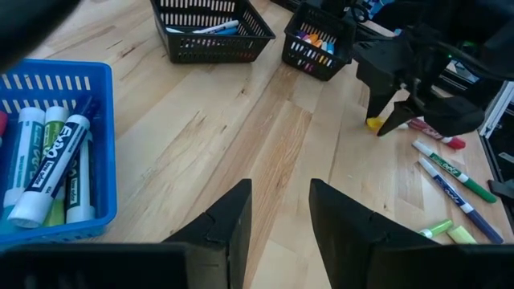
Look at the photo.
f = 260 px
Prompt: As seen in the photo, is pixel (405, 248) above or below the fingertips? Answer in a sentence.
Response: In the photo, pixel (405, 248) is below the fingertips.

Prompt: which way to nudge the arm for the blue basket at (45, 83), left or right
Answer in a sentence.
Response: From the hand's current position, the blue basket at (45, 83) is to the left.

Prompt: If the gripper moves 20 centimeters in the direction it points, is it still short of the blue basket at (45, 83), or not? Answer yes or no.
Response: No

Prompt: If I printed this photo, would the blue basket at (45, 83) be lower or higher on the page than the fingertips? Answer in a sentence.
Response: In the photo, the blue basket at (45, 83) appears higher than the fingertips.

